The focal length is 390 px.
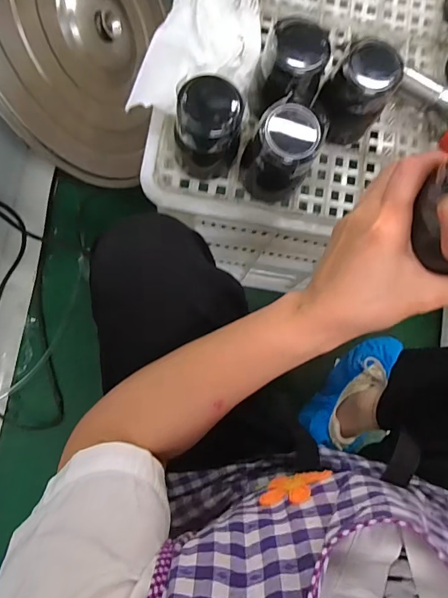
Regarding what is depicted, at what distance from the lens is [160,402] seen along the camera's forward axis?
29.7 cm

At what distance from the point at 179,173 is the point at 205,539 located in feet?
1.135

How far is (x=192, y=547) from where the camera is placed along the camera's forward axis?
0.716 feet

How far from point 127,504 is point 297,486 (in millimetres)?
112

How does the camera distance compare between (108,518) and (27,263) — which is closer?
(108,518)

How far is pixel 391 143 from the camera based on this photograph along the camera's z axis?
46.1 cm

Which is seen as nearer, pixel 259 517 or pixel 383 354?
pixel 259 517

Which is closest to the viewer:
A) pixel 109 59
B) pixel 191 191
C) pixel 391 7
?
pixel 191 191

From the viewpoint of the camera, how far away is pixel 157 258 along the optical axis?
14.12 inches

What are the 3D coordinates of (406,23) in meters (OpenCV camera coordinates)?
(0.225, -0.339, 0.485)

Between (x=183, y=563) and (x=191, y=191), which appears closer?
(x=183, y=563)

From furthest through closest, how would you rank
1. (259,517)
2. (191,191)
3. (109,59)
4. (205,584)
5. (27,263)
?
(27,263)
(109,59)
(191,191)
(259,517)
(205,584)

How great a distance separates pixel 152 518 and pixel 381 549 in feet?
0.435

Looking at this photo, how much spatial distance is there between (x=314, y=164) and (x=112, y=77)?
1.308ft

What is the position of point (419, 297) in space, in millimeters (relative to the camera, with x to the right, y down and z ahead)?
(124, -1, 250)

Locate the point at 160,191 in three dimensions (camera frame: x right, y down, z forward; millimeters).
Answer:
(-70, -117, 431)

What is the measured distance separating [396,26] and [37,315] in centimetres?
71.4

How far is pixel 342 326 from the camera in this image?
26.1 cm

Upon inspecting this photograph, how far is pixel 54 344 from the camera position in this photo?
0.738 meters

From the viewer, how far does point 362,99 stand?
0.373 metres

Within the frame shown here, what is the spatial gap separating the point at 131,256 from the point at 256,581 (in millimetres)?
258

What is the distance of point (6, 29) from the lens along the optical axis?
0.499 m

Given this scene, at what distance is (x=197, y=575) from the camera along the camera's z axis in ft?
0.648
